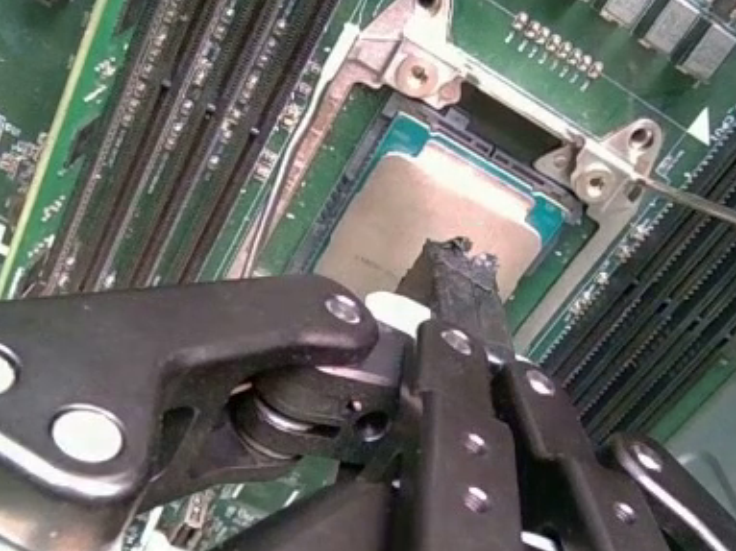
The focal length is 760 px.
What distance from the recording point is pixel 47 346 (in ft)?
0.248

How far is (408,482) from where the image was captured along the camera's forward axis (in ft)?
0.271

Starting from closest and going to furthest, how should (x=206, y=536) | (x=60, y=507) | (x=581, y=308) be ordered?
(x=60, y=507) < (x=581, y=308) < (x=206, y=536)

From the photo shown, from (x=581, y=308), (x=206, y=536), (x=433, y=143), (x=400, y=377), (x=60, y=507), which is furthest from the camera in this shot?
(x=206, y=536)

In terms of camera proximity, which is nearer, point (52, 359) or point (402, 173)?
point (52, 359)

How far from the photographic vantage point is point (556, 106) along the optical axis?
168 millimetres

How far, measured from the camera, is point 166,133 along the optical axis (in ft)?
0.556

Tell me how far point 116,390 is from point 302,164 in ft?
0.351

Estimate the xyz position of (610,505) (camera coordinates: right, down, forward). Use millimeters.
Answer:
(30, 29, 92)

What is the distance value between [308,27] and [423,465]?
0.353 ft

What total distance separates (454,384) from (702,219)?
102 mm

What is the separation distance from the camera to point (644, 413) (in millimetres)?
203

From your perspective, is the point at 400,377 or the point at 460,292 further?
the point at 460,292

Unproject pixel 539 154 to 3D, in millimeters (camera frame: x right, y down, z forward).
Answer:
(38, -27, 171)

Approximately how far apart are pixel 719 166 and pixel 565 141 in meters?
0.037

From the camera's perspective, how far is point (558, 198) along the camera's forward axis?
0.173 metres

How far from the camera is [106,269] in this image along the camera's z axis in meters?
0.184

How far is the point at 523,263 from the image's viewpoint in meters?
0.177

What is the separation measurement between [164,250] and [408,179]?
0.061 meters

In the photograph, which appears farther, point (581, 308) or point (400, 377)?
point (581, 308)

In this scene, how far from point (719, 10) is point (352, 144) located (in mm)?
81

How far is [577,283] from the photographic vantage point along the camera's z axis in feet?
0.612

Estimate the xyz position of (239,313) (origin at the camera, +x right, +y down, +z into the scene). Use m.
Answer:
(-0.017, 0.005, 0.099)
